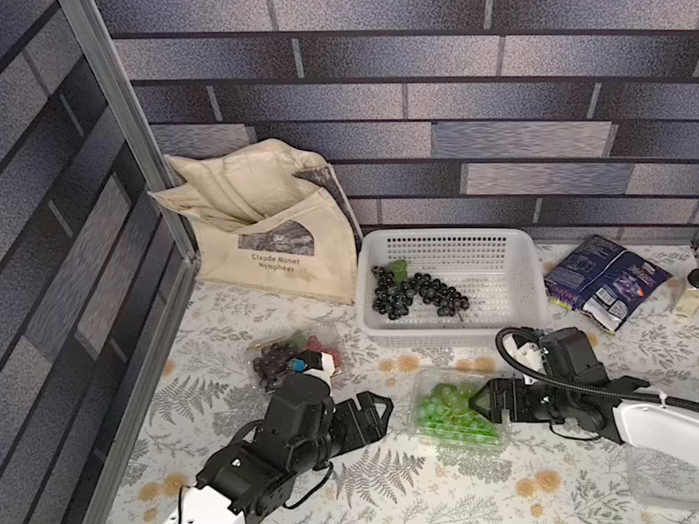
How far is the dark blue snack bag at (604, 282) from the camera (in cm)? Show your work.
Real size ≈ 19.7 cm
Endpoints: (561, 259), (647, 305)
Size in the image = √((647 − 561)² + (305 − 259)²) = 98 px
Focal length ≈ 540 px
Distance = focal length × real size ÷ size in the image = 540 × 19.7 ÷ 98 = 108.6 cm
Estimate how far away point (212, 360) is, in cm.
104.6
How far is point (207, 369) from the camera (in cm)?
103.2
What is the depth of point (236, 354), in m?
1.051
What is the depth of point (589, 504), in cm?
86.7
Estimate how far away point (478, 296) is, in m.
1.139
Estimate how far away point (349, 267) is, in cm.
109.5
